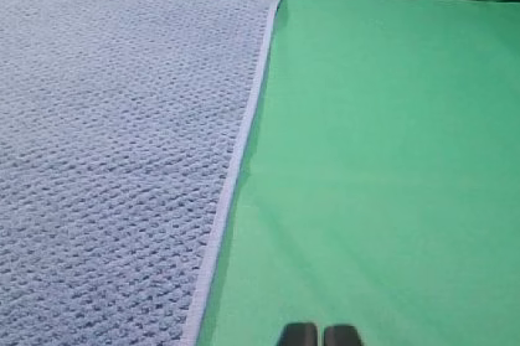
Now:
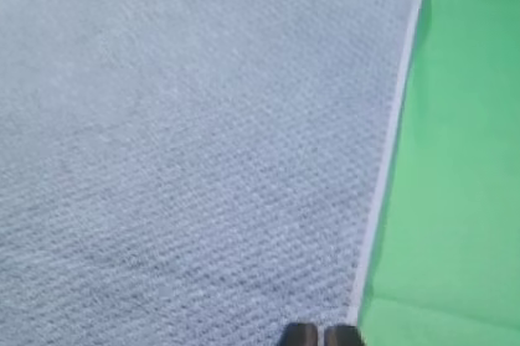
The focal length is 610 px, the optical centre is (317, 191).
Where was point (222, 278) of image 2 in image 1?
[89, 167]
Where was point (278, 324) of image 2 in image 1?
[151, 192]
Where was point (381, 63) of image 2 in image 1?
[246, 37]
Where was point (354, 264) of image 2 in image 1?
[229, 150]
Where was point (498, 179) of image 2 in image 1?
[359, 96]
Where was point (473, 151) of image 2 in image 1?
[335, 82]
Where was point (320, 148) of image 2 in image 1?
[191, 84]
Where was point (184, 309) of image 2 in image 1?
[45, 190]
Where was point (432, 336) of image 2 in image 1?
[310, 193]
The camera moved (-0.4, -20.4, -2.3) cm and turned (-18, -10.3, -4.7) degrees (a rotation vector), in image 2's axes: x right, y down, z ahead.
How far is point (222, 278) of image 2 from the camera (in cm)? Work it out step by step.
Same point in image 1: (89, 167)
Lens distortion: small
Corrected for the turn = (89, 167) rotated by (18, 10.3, 4.7) degrees = (208, -43)
Shift in y = -43 - 278 = -321 px
Pixels from centre = -43 - 191 = -234 px
Depth = (focal length × move down - pixels from centre × move ahead) / shift = (610 × (-20.4) - (-234) × (-2.3)) / (-321) = (-12444 - 538.2) / (-321) = -12982.2 / (-321) = 40.4 cm
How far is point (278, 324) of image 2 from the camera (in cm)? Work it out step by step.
Same point in image 1: (151, 192)
Lens distortion: small
Corrected for the turn = (151, 192) rotated by (18, 10.3, 4.7) degrees = (268, -13)
Shift in y = -13 - 324 = -337 px
Pixels from centre = -13 - 191 = -204 px
Depth = (focal length × move down - pixels from centre × move ahead) / shift = (610 × (-20.4) - (-204) × (-2.3)) / (-337) = (-12444 - 469.2) / (-337) = -12913.2 / (-337) = 38.3 cm
